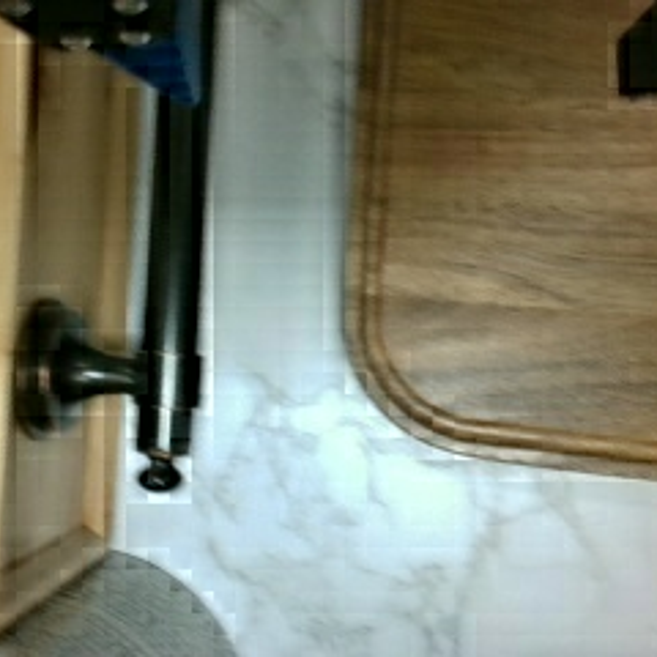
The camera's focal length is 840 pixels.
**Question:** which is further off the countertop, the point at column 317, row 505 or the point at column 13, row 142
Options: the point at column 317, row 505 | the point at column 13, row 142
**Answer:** the point at column 13, row 142

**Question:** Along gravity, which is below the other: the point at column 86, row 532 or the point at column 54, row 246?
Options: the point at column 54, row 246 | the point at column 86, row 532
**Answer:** the point at column 86, row 532

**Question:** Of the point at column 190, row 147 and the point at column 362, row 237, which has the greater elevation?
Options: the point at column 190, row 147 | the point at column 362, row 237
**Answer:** the point at column 190, row 147

